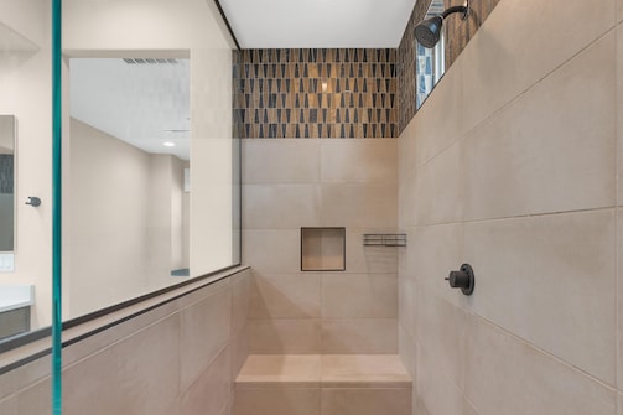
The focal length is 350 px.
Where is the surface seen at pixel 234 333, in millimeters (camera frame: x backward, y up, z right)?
(-1939, -711, -430)

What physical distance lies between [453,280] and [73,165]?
118cm

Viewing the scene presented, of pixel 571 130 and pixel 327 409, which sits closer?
pixel 571 130

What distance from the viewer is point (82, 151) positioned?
904 mm

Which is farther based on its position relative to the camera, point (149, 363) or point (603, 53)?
point (149, 363)

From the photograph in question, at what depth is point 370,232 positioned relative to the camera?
2.43 meters

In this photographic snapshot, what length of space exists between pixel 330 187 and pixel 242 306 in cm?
98

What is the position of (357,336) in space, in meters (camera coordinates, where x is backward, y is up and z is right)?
(-2.38, -0.90, 0.32)

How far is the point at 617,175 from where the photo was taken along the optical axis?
0.56 m

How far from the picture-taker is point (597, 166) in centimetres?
61

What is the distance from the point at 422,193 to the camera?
178 cm

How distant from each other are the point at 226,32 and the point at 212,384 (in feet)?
6.38

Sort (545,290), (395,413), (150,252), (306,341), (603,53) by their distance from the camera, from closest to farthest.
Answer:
(603,53) < (545,290) < (150,252) < (395,413) < (306,341)

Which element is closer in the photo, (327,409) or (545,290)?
(545,290)

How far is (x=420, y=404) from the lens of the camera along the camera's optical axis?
177cm

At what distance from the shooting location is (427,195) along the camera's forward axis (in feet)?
5.56

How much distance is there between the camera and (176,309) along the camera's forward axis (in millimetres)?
1157

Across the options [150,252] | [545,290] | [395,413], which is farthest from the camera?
[395,413]

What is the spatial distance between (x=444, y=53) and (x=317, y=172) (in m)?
1.16

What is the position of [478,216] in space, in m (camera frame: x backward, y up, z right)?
(-1.10, -0.03, 0.53)

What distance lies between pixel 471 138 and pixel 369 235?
4.35 feet

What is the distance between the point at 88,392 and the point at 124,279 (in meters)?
0.38

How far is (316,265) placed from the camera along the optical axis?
8.20 feet
